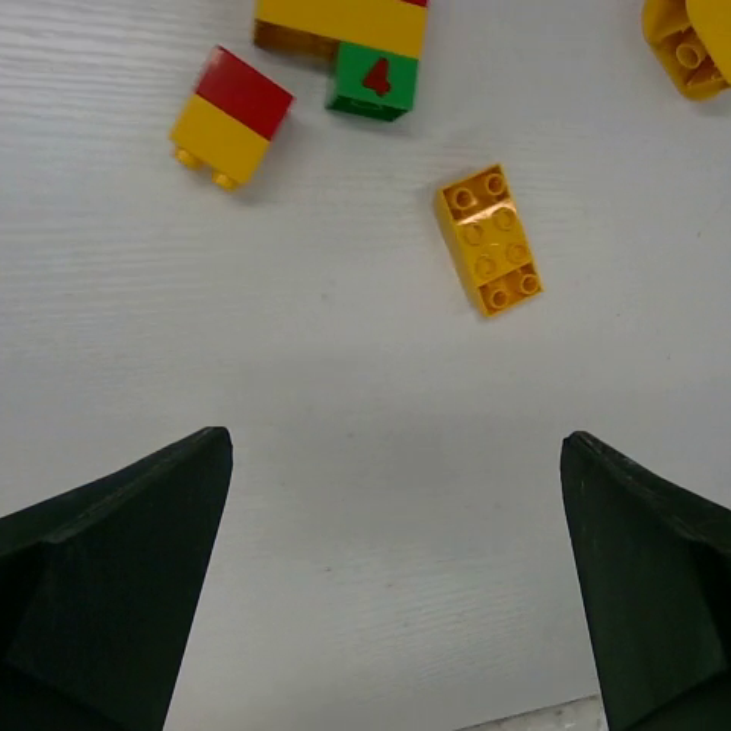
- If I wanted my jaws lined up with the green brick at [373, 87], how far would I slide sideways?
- 1.0 centimetres to the left
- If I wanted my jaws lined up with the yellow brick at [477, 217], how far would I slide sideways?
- 3.4 centimetres to the right
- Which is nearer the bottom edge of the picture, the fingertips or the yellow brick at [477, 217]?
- the fingertips
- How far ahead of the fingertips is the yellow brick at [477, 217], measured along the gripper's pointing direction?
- 14.4 centimetres
